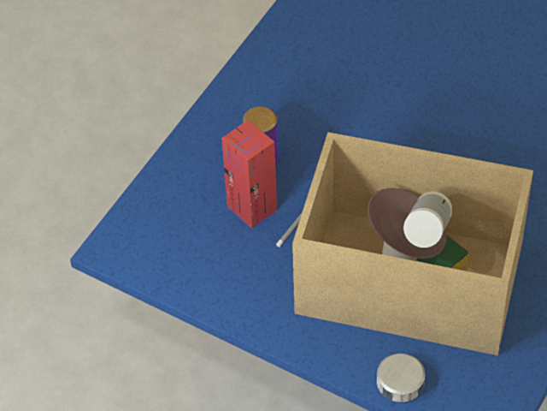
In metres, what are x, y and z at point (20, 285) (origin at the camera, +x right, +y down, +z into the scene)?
(-0.588, 0.186, 3.931)

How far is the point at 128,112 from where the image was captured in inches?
167.15

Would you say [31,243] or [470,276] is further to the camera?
[31,243]

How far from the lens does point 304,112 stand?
342.7 centimetres

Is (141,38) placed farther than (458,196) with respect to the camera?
Yes

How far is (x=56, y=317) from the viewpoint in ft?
12.71

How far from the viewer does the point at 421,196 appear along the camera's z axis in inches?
120.96

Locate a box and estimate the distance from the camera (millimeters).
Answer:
[249, 173], 3119 millimeters

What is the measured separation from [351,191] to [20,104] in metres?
1.35

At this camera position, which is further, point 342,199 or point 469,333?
point 342,199

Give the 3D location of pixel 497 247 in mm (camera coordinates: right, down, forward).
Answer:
(426, 79, 3206)

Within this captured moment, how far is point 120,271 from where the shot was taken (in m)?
3.20

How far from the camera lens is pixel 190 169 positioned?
334.5 cm

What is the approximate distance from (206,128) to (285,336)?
20.67 inches

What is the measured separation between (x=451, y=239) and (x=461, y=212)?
0.177 ft

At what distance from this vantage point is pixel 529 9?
358.5 centimetres

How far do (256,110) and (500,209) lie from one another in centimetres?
51.1

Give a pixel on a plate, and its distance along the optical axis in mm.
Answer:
(393,218), 3105 mm

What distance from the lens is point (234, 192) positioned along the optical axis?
10.553 ft
